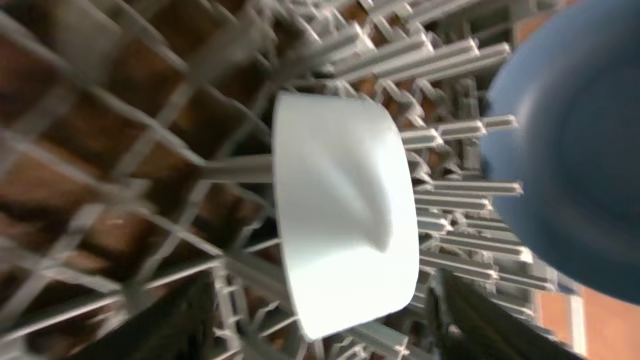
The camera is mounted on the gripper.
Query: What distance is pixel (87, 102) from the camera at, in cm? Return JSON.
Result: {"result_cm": 15.6}
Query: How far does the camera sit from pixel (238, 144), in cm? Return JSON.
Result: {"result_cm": 19.1}
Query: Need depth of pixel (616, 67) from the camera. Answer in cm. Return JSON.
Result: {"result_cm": 22.7}
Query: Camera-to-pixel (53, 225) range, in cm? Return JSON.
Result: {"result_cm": 14.8}
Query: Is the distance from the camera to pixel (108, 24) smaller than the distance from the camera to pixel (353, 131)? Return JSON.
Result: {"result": false}
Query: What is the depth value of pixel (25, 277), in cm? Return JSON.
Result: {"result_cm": 13.7}
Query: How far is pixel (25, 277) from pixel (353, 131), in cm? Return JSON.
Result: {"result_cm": 15.2}
